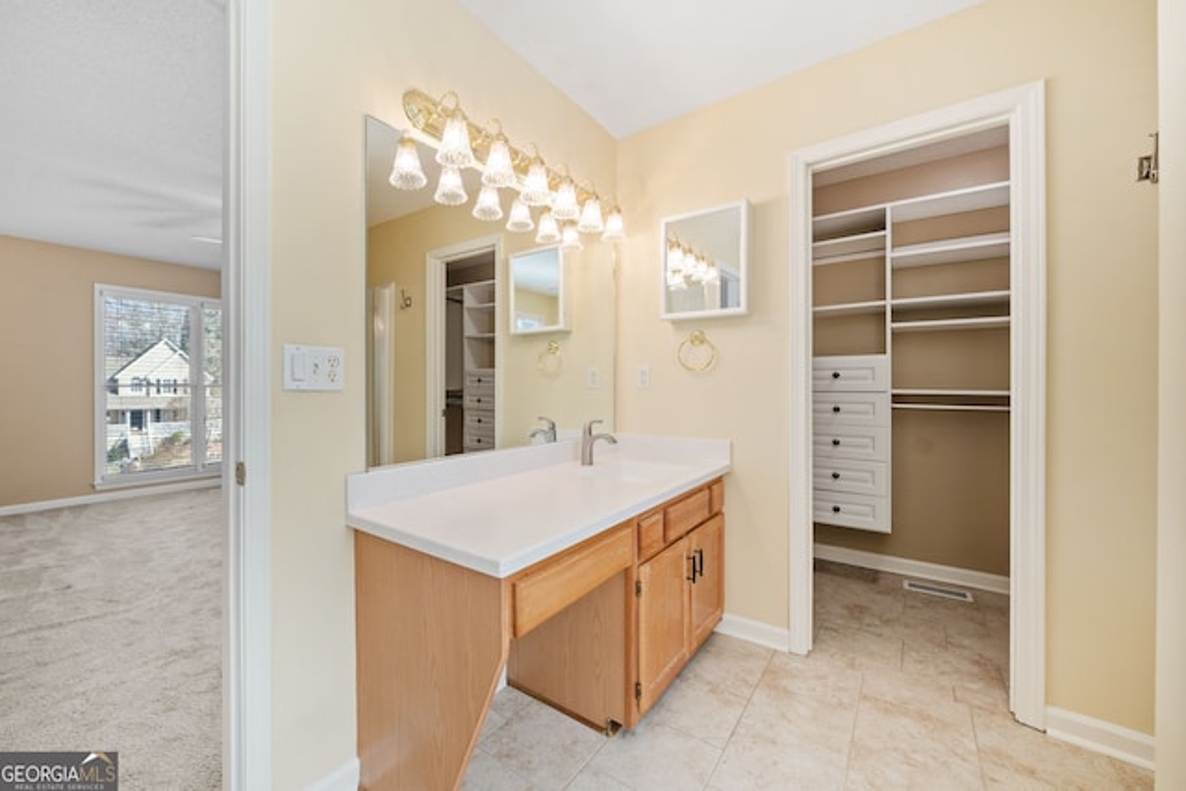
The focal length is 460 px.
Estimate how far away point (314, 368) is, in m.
1.215
